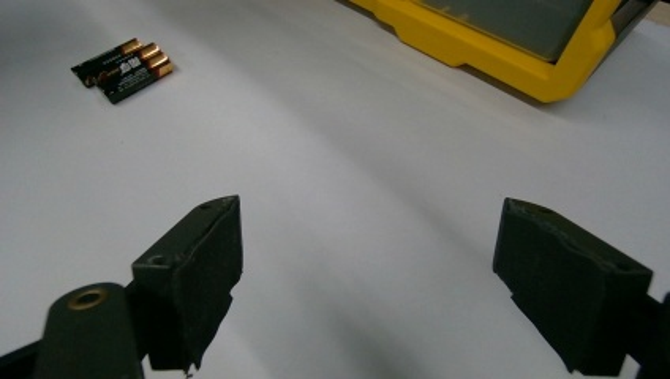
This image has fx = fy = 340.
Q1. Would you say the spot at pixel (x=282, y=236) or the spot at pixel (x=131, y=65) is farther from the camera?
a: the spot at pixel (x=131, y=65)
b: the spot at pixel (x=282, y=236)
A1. a

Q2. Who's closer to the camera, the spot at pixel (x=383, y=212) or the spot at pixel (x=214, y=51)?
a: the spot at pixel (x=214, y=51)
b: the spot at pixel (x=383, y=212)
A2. b

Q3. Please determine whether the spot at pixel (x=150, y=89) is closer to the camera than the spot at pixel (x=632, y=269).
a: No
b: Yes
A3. a

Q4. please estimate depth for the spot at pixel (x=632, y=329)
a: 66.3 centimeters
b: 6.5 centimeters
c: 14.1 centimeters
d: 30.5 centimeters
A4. b

